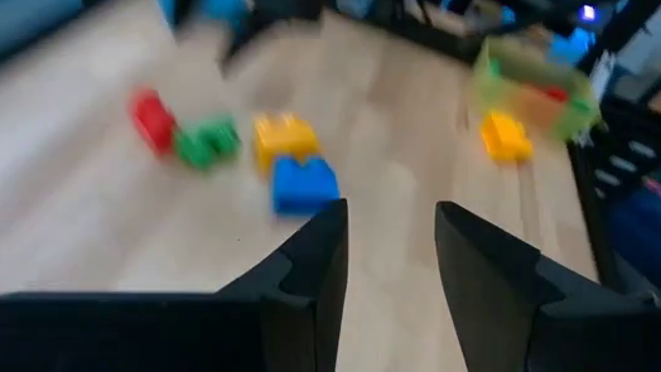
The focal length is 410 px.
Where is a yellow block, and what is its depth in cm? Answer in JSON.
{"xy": [283, 133], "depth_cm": 45.2}
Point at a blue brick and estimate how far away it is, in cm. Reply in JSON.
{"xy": [305, 183], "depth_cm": 41.3}
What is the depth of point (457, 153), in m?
0.561
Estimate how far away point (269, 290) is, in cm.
6.1
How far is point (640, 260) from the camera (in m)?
1.005
